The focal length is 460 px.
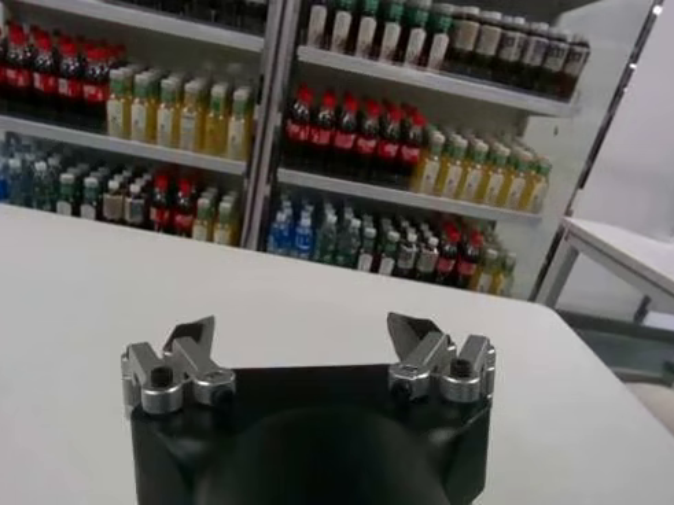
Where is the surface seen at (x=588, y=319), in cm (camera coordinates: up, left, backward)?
(-35.5, -133.4, -248.2)

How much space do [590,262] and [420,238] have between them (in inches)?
49.70

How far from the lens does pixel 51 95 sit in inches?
50.78

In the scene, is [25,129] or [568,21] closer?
[25,129]

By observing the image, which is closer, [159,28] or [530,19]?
[159,28]

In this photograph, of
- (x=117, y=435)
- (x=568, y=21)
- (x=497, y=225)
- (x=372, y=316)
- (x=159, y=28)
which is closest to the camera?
(x=117, y=435)

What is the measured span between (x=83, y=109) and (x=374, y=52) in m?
0.888

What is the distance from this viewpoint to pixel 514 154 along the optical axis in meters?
1.472

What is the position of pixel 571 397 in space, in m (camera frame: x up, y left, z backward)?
(-0.156, -0.253, -0.501)

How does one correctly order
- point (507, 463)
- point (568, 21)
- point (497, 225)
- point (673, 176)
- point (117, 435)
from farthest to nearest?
point (673, 176) → point (497, 225) → point (568, 21) → point (507, 463) → point (117, 435)

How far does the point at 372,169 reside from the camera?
146.9 cm

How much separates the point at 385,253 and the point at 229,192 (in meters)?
0.572

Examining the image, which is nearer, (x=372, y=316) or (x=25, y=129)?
(x=372, y=316)

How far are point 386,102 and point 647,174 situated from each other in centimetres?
137.5

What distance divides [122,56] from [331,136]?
0.740 metres

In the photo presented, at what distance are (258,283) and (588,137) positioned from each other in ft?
4.049

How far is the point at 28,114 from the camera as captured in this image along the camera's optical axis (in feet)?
4.288

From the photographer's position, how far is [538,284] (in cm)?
154.1

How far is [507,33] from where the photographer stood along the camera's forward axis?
1.344 meters

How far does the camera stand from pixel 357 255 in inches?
60.99

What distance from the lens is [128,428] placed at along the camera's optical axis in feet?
1.090

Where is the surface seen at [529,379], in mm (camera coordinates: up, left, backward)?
(-141, -213, -515)

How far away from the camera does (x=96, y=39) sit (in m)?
1.494
